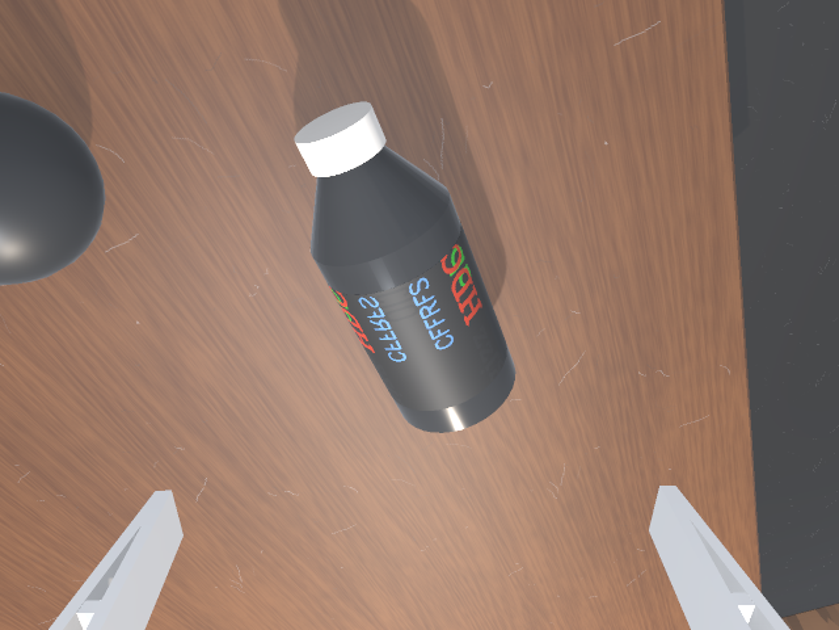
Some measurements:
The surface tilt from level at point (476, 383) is 25 degrees.
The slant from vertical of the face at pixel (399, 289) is 88 degrees.
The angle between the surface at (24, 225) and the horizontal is 37 degrees.
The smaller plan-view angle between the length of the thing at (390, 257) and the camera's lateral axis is 69 degrees.
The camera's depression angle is 54 degrees.
